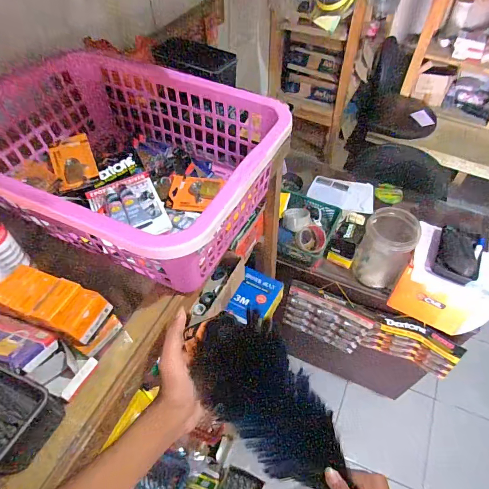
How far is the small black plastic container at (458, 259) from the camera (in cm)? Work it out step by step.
Edges: (429, 245), (479, 265)
True span ~ 14.7 cm
Apparent span = sqrt((479 - 429)**2 + (265 - 245)**2) = 54 px
Focal length ~ 340 px
Distance = focal length * true span / apparent span = 340 * 14.7 / 54 = 92.6 cm
